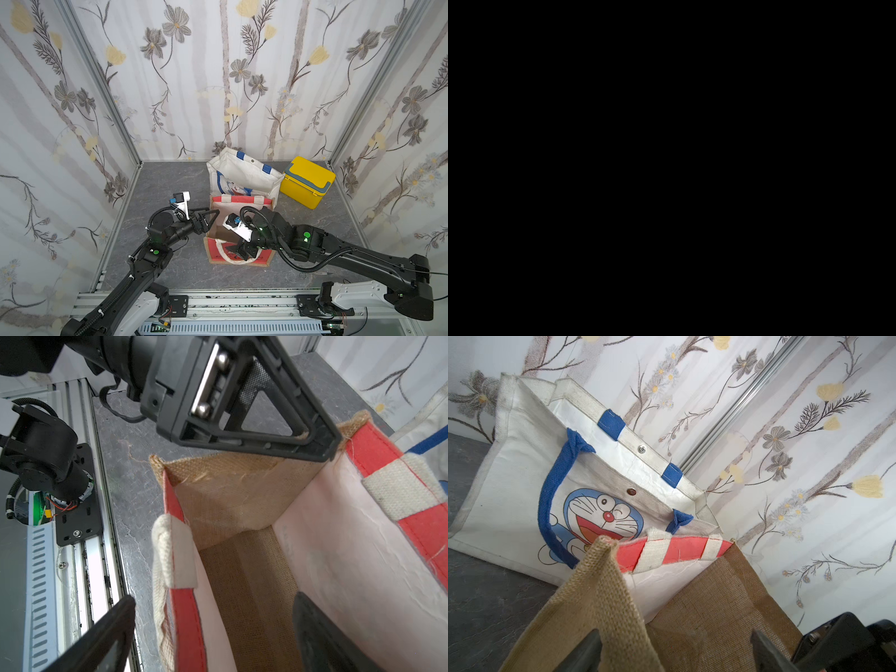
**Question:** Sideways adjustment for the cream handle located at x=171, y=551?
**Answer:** Left 23 mm

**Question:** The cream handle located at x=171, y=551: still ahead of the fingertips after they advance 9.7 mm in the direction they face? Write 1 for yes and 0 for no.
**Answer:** 1

